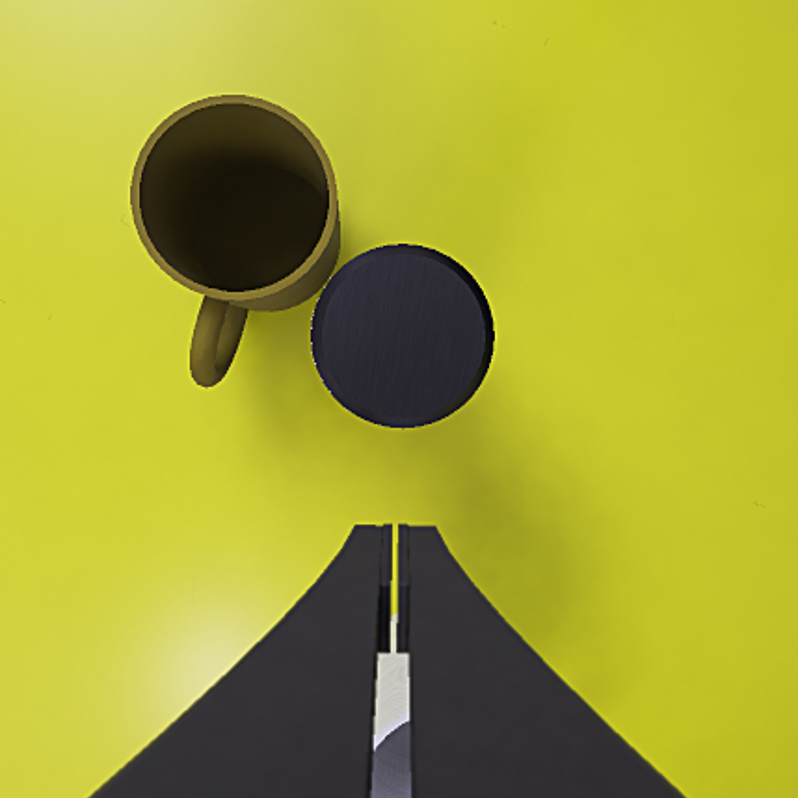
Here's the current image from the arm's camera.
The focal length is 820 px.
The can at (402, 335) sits 13.7 centimetres from the gripper's fingertips.
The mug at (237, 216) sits 27.6 centimetres from the gripper's fingertips.
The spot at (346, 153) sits 28.6 centimetres from the gripper's fingertips.
